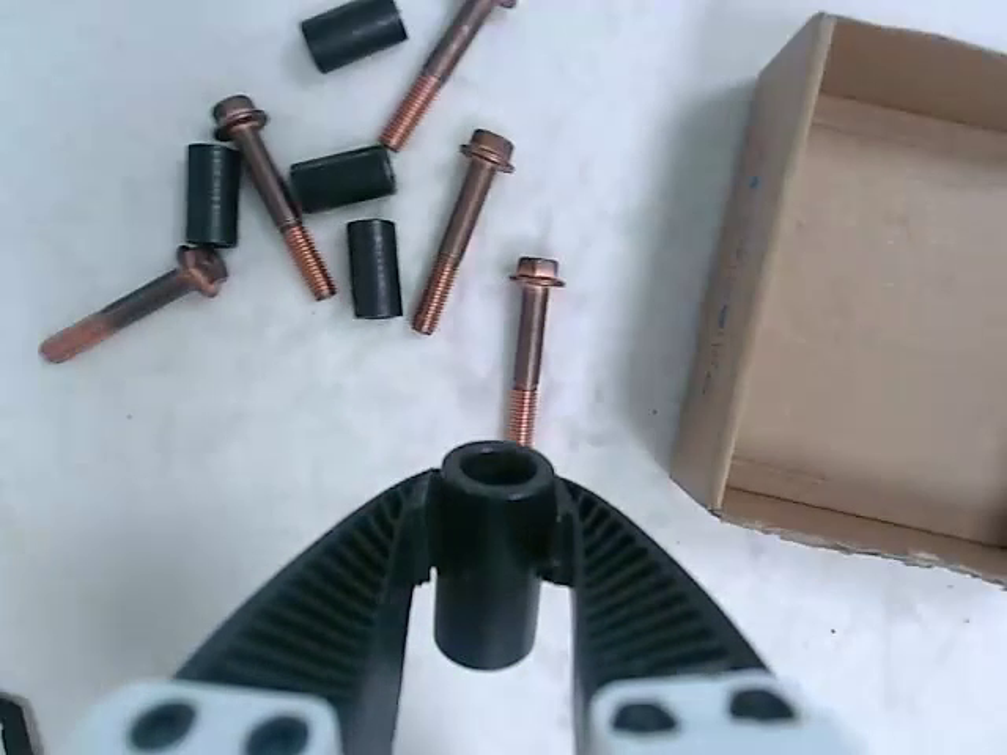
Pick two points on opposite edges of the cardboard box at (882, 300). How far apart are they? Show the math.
Actual size ≈ 15.3 cm
Edge pixels: (832, 548), (936, 35)
Apparent size = √((936 − 832)² + (548 − 35)²) = 523 px
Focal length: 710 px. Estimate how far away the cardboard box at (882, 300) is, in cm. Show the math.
Depth = focal length × actual size / apparent size = 710 × 15.3 / 523 = 20.8 cm
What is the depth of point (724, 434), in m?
0.215
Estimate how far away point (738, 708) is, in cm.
7.5
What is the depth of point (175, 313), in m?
0.264
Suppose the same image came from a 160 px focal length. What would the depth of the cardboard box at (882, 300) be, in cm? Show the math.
Depth = focal length × actual size / apparent size = 160 × 15.3 / 523 = 4.7 cm
